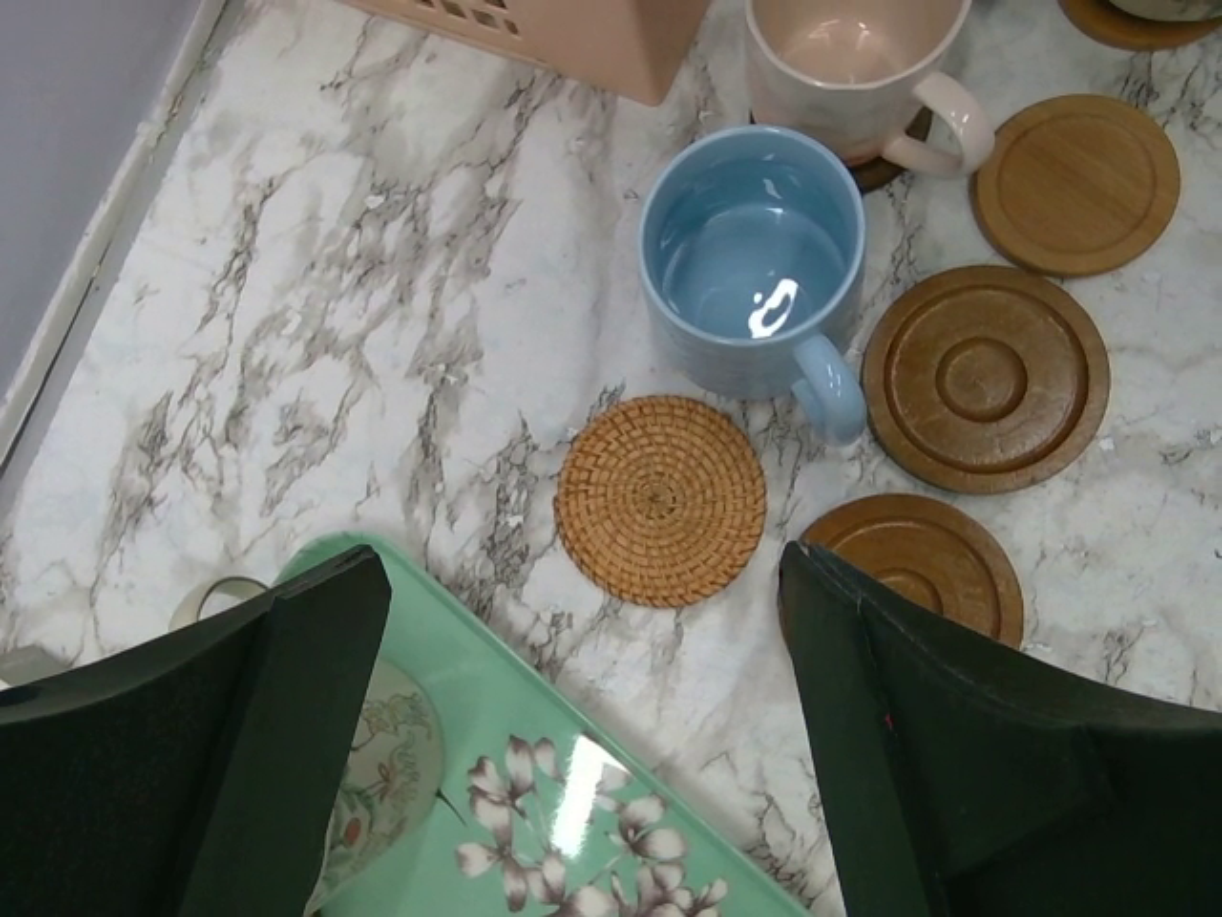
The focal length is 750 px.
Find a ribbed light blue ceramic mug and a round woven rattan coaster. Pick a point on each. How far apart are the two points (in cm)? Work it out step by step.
Ribbed light blue ceramic mug: at (753, 228), depth ≈ 36.5 cm
Round woven rattan coaster: at (659, 497), depth ≈ 37.9 cm
Difference across the image ≈ 13.9 cm
Depth difference = 37.9 − 36.5 = 1.4 cm
Straight-line distance = √(difference across the image² + depth difference²) = √(13.9² + 1.4²) = 14.0 cm
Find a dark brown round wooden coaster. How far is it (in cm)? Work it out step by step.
Pixel: (986, 377)
Edges: (986, 266), (986, 491)
Span in the image = 491 − 266 = 225 px
Physical span ≈ 10.7 cm
Depth = focal length × physical span / span in the image = 750 × 10.7 / 225 = 35.7 cm
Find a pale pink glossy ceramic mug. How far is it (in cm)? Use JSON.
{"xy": [837, 46], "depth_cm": 37.4}
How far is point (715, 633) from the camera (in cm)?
37.3
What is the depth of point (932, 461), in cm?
35.1
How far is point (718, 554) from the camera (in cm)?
37.1
